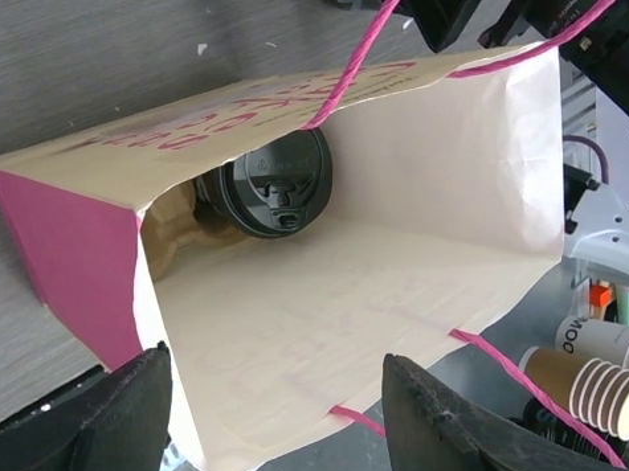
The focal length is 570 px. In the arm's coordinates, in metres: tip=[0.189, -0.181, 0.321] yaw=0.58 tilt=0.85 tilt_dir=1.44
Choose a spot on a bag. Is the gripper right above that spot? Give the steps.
Bag: pixel (278, 315)
Where the gripper would land: (18, 222)
Offset right in the picture ≈ 0.099 m
Offset up in the picture ≈ -0.043 m
Picture right, in the arm's axes = (cos(yaw), sin(yaw)) = (cos(0.58), sin(0.58)) = (0.836, 0.548)
Picture up, in the arm's axes = (-sin(yaw), cos(yaw)) = (-0.548, 0.836)
Move = offset right · picture right + offset up · picture up = 0.099 · (0.836, 0.548) + (-0.043) · (-0.548, 0.836) = (0.106, 0.018) m
Target = tip + move = (0.189, -0.181) + (0.106, 0.018) = (0.295, -0.163) m
Length of the move = √(0.106² + 0.018²) = 0.108 m
Lined up (within 0.02 m)? 0.108 ≥ 0.02, so no
